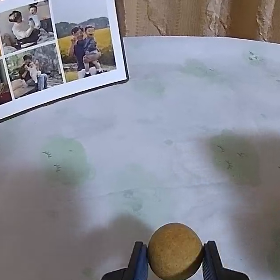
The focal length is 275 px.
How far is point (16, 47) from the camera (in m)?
0.25
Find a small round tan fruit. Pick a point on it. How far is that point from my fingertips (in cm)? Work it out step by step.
Where the fingertips would meet: pixel (174, 251), depth ≈ 13.1 cm
Small round tan fruit: pixel (175, 251), depth ≈ 11.1 cm
Forward = object depth - fingertip depth = 11.1 - 13.1 = -2.0 cm
Right of the fingertips ≈ 0.0 cm
Down from the fingertips ≈ -0.5 cm
Distance = sqrt(forward^2 + right^2 + down^2) = sqrt((-2.0)^2 + 0.0^2 + (-0.5)^2) = 2.1 cm
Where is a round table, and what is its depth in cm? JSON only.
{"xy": [222, 99], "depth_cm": 31.3}
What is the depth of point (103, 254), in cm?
17.0
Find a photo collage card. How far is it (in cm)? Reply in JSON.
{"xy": [8, 63], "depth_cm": 24.8}
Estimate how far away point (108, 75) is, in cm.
32.2
